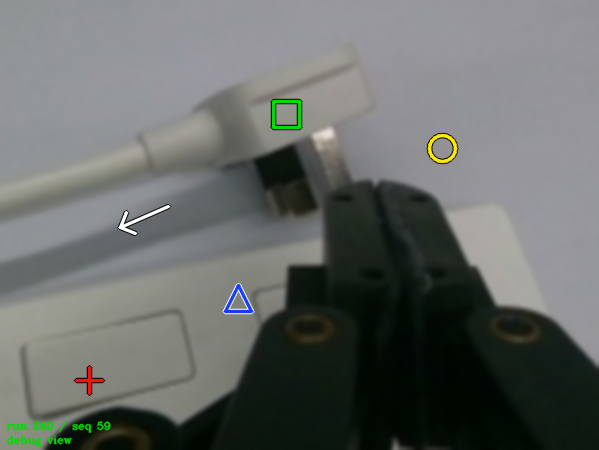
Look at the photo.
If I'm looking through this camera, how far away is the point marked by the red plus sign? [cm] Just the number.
11.4
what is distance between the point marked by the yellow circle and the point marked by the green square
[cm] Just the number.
6.0
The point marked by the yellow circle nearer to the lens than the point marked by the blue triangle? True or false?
false
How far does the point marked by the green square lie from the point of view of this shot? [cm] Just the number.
13.2
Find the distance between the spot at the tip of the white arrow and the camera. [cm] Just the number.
15.1
